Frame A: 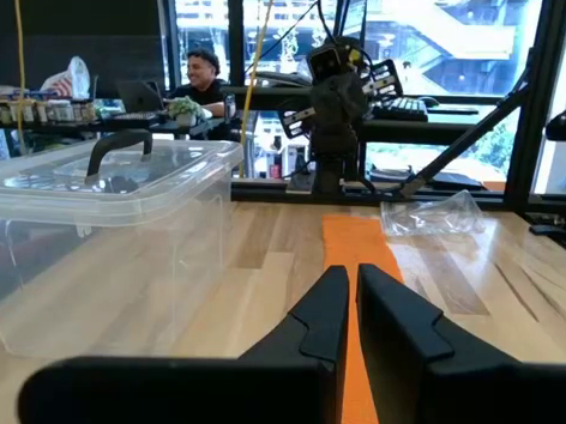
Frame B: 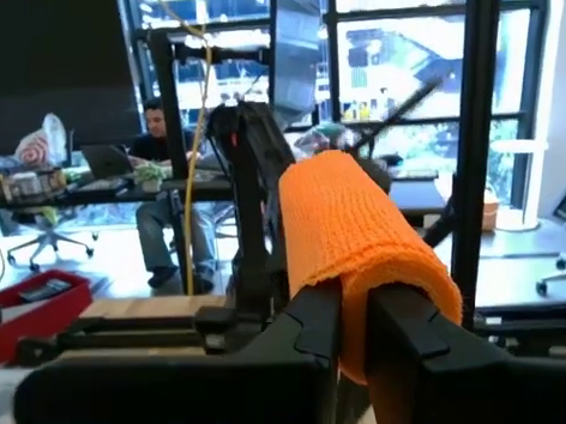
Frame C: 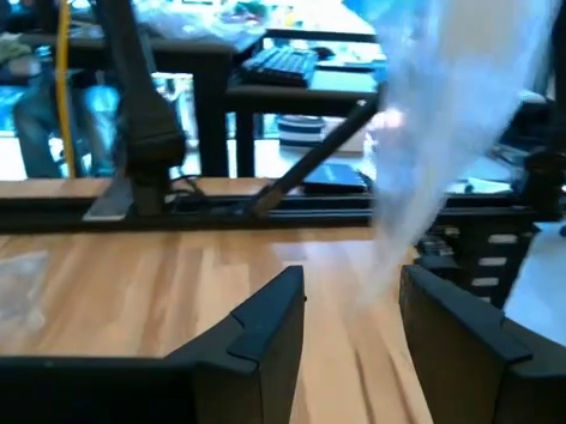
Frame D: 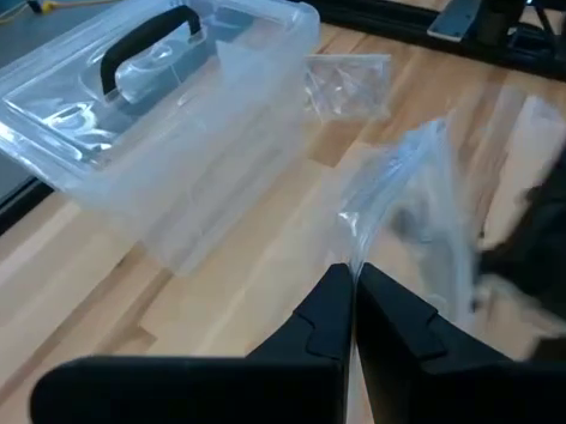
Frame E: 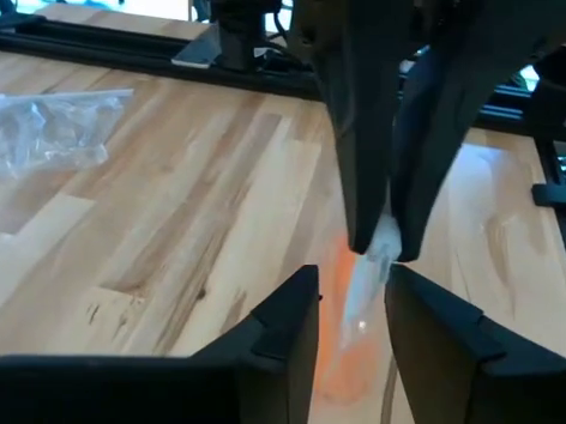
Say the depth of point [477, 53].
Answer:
Approximately 0.10 meters.
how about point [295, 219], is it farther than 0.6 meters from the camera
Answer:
No.
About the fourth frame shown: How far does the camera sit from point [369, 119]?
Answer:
Its depth is about 0.48 meters.
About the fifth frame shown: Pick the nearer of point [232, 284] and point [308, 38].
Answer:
That would be point [308, 38].
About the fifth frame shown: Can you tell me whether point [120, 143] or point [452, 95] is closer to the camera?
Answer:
I'd say point [452, 95].
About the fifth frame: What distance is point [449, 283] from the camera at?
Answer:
I'd say 0.29 meters.
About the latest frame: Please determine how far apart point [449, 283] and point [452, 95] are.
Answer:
My estimate is 0.23 meters.
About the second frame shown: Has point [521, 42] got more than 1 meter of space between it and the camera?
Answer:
Yes.
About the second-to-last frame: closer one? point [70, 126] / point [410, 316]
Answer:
Point [410, 316] is nearer.
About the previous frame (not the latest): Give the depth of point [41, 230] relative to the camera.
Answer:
The camera is 0.43 meters from point [41, 230].
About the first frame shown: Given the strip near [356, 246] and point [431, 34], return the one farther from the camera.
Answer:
Looks like point [431, 34].
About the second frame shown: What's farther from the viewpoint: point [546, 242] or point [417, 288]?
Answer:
The farther one is point [546, 242].
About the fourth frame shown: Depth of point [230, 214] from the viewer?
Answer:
About 0.42 meters from the camera.
